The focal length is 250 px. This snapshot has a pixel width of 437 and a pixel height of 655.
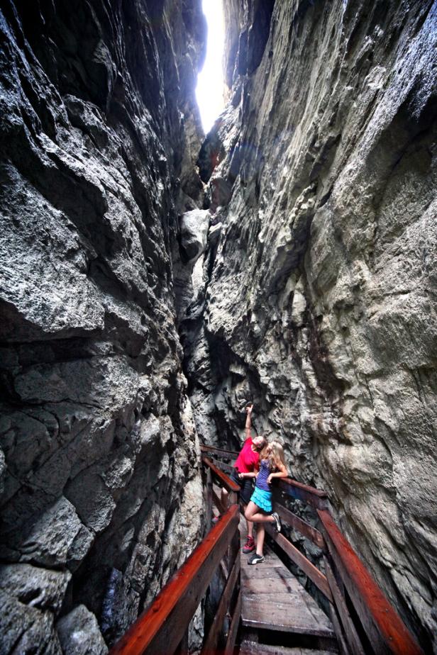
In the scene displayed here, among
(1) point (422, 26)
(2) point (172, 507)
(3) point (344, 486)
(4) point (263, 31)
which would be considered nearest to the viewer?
(1) point (422, 26)

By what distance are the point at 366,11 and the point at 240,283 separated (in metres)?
6.80

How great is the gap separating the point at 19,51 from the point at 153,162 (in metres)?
4.30

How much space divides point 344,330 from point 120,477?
3428 mm

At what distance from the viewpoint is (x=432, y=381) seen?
230cm

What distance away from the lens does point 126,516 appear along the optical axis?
9.75 feet

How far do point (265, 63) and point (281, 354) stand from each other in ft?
31.0

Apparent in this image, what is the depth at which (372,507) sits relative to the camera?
3027 millimetres

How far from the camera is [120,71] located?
4984 mm

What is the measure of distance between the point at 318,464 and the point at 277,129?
7.96m

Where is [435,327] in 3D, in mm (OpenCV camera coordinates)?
(1886, -3, 2205)

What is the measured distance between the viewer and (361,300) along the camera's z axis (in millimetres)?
3258

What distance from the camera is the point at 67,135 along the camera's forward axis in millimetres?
3156

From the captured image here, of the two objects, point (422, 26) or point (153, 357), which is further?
point (153, 357)

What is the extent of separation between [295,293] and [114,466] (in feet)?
14.3

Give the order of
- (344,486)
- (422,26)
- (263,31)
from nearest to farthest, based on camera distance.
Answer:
(422,26), (344,486), (263,31)

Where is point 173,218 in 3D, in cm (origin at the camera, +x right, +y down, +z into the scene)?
(-164, -397, 926)

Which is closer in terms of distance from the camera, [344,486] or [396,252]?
[396,252]

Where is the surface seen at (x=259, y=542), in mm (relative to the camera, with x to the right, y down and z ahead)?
(605, 3193, 3770)

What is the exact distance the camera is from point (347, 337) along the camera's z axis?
363 cm

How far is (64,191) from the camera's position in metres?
2.89

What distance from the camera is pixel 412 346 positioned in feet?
8.09

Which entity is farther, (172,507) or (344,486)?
(172,507)
